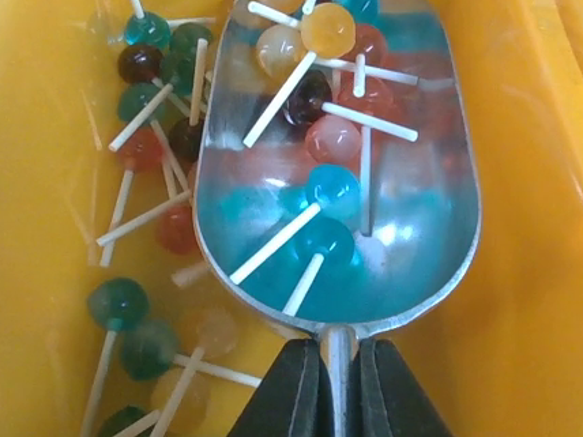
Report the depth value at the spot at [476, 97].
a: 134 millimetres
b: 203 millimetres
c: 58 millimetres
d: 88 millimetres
a
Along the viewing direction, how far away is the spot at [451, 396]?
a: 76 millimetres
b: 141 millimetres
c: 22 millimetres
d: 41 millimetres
b
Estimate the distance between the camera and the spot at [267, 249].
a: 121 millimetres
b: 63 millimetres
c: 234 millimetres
a
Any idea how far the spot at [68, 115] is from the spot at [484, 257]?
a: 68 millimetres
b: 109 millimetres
b
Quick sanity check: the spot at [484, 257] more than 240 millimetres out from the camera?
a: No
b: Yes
a
